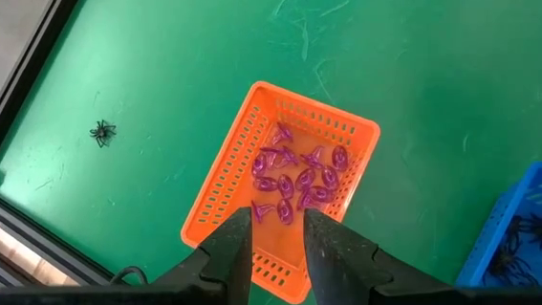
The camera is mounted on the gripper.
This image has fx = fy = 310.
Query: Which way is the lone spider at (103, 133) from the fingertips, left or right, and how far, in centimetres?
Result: 18.7 centimeters left
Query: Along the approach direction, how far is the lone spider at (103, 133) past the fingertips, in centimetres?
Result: 26.1 centimeters
